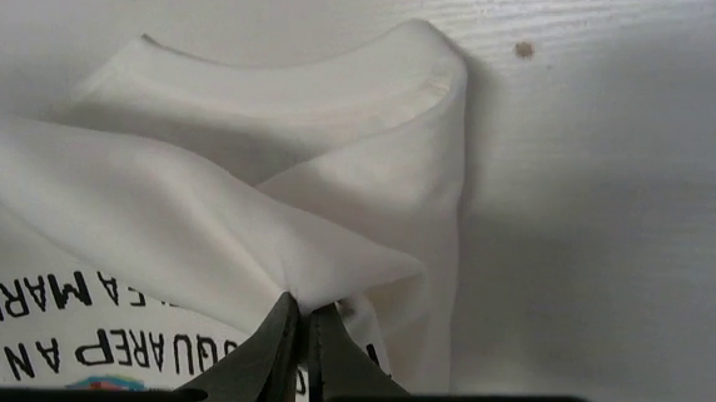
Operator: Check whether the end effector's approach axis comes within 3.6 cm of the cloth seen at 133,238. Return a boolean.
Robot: False
